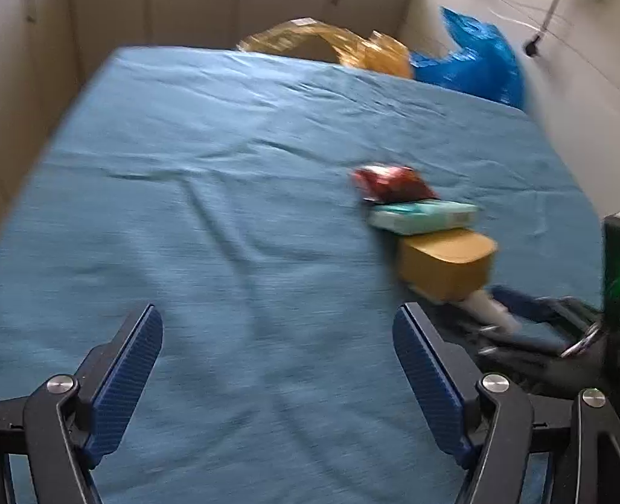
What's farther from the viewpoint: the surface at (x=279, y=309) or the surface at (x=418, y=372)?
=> surface at (x=279, y=309)
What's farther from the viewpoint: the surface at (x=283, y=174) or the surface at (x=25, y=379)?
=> surface at (x=283, y=174)
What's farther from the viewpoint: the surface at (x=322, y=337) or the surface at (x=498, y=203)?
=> surface at (x=498, y=203)
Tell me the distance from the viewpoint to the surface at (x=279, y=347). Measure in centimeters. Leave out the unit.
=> 23.6
